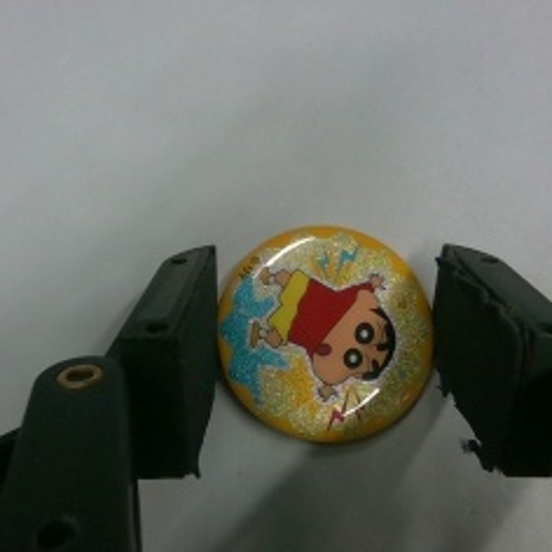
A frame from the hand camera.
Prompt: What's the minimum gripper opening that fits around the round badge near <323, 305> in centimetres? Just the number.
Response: 3.8

